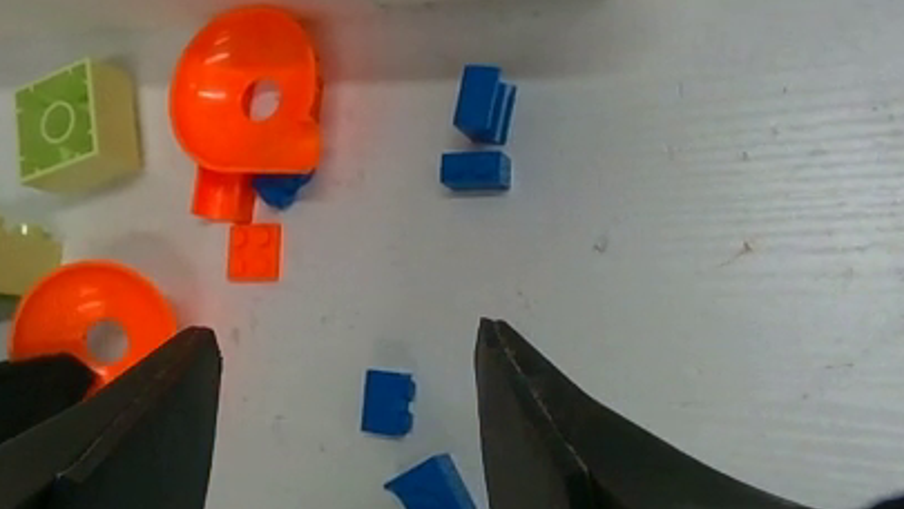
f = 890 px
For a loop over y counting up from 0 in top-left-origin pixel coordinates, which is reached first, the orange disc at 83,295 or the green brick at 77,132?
the green brick
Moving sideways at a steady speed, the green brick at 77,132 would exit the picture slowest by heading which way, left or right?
right
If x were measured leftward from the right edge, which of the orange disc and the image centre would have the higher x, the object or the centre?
the object
